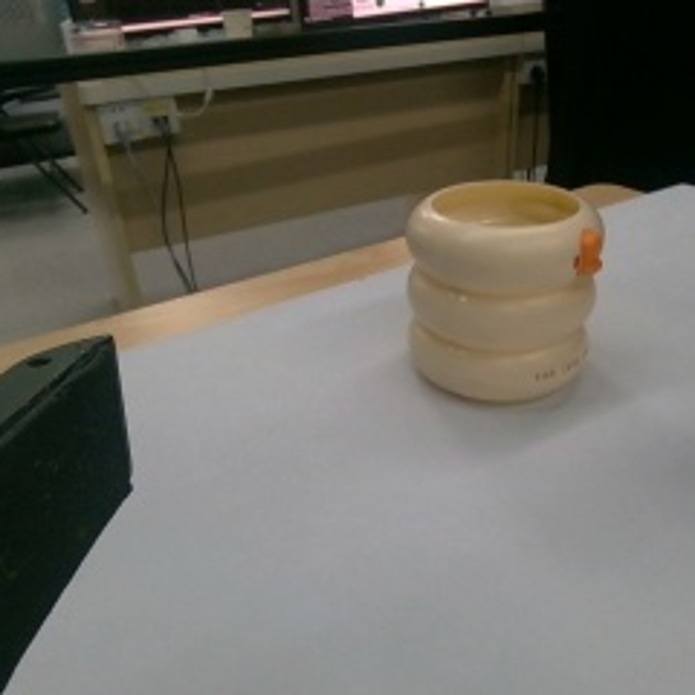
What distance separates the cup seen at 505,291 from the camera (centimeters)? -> 30.8 centimeters
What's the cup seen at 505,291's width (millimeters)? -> 97 millimeters
